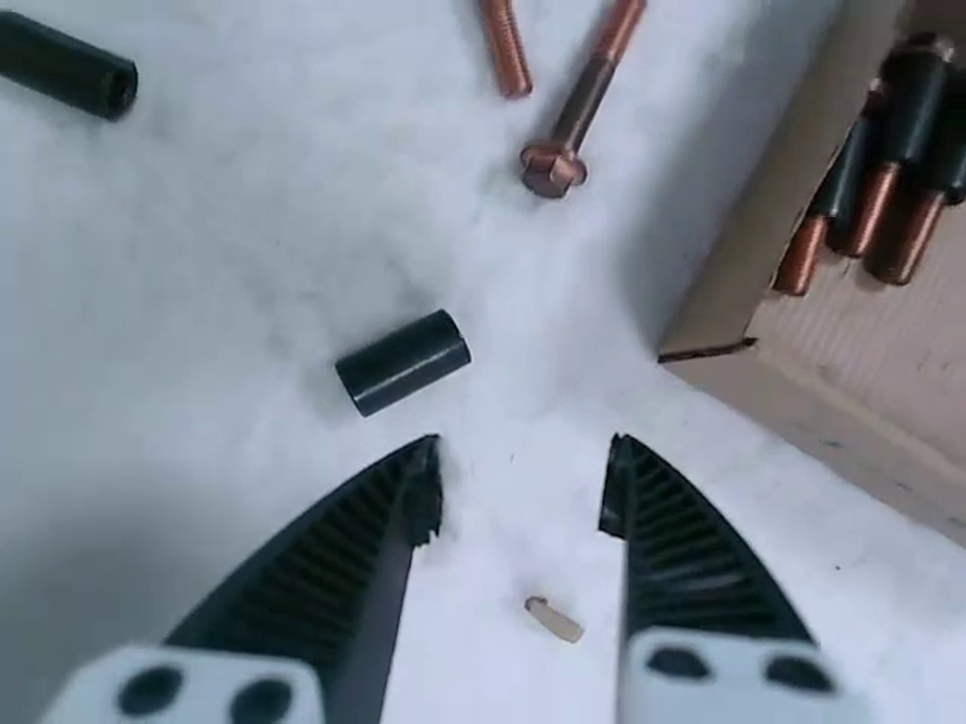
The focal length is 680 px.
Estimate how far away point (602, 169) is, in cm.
21.0
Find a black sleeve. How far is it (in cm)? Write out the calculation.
Location: (403, 364)
Edge pixels: (348, 391), (459, 333)
Apparent span = √((459 − 348)² + (391 − 333)²) = 125 px
Physical span ≈ 3.3 cm
Depth = focal length × physical span / apparent span = 680 × 3.3 / 125 = 18.0 cm
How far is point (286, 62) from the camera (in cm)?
20.1
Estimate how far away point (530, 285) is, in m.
0.204
